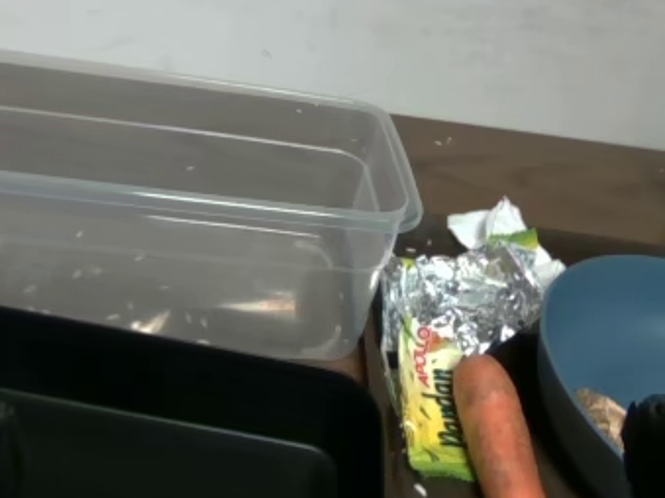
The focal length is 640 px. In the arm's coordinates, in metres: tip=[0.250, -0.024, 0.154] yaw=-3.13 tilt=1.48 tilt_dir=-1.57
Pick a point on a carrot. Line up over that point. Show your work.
Carrot: at (489, 410)
Where the gripper would land: below the image
Error right in the image ≈ 0.103 m
Error up in the image ≈ 0.137 m
Image right, in the arm's axes = (cos(yaw), sin(yaw)) = (cos(-3.13), sin(-3.13)) = (-1.000, -0.012)
Image up, in the arm's axes = (-sin(yaw), cos(yaw)) = (0.012, -1.000)
Move = error right × image right + error up × image up = 0.103 × (-1.000, -0.012) + 0.137 × (0.012, -1.000) = (-0.101, -0.138) m
New position = tip + move = (0.250, -0.024) + (-0.101, -0.138) = (0.149, -0.162) m
Distance to move = √((-0.101)² + (-0.138)²) = 0.171 m
Lined up already (within 0.02 m)? 0.171 ≥ 0.02, so no
